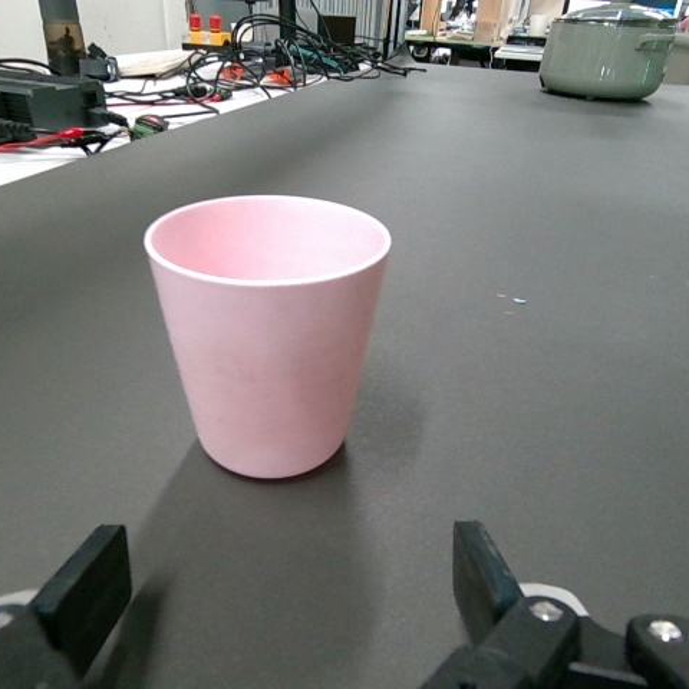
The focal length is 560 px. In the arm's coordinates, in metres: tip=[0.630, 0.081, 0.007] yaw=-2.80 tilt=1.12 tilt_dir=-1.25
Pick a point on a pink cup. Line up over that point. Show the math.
Pink cup: at (243, 348)
Spot straight below the gripper: (294, 567)
Offset right in the picture ≈ -0.015 m
Offset up in the picture ≈ 0.027 m
Picture right, in the arm's axes = (cos(yaw), sin(yaw)) = (cos(-2.80), sin(-2.80)) = (-0.942, -0.335)
Picture up, in the arm's axes = (-sin(yaw), cos(yaw)) = (0.335, -0.942)
Move = offset right × picture right + offset up × picture up = -0.015 × (-0.942, -0.335) + 0.027 × (0.335, -0.942) = (0.023, -0.020) m
New position = tip + move = (0.630, 0.081) + (0.023, -0.020) = (0.653, 0.061) m
Distance to move = √(0.023² + (-0.020)²) = 0.030 m
Lined up before moving (within 0.02 m)? 0.030 ≥ 0.02, so no
